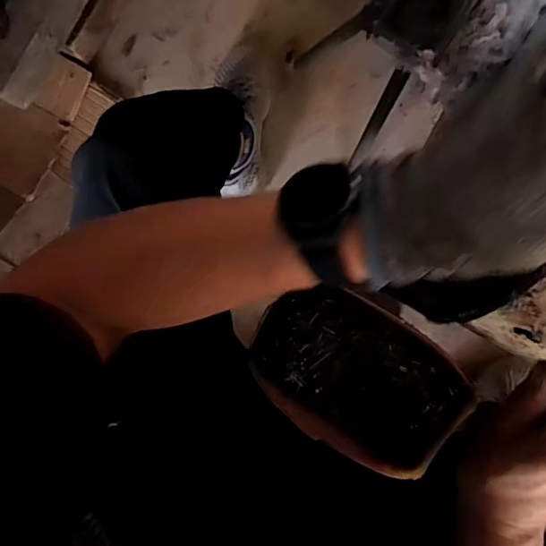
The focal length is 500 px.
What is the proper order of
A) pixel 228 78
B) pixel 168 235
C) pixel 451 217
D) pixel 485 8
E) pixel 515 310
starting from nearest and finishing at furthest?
pixel 451 217 < pixel 168 235 < pixel 515 310 < pixel 485 8 < pixel 228 78

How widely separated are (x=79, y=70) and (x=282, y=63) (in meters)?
0.377

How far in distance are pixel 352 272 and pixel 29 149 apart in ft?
3.100

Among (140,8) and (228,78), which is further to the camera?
(140,8)

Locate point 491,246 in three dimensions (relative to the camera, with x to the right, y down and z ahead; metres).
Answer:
(0.099, -0.012, 0.225)

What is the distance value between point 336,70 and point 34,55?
19.49 inches

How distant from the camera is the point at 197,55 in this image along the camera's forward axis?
3.149 feet

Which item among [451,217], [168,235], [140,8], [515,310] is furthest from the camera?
[140,8]

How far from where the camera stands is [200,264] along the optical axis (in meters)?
0.325

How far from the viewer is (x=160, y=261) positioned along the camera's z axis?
1.009 ft

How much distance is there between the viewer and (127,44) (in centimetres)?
95.7

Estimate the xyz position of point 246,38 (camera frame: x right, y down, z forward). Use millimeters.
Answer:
(-48, -422, 898)

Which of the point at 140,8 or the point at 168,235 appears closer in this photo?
the point at 168,235

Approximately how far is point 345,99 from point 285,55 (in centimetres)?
13.9

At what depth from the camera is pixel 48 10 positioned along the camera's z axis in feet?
2.552

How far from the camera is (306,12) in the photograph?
923 millimetres

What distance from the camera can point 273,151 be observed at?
93.2 cm

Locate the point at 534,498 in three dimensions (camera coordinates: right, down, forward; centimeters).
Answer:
(17.3, 14.9, 33.0)

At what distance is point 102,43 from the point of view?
0.929 meters

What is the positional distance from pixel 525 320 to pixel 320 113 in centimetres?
61.8

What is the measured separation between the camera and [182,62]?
949mm

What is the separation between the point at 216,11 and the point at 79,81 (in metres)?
0.294
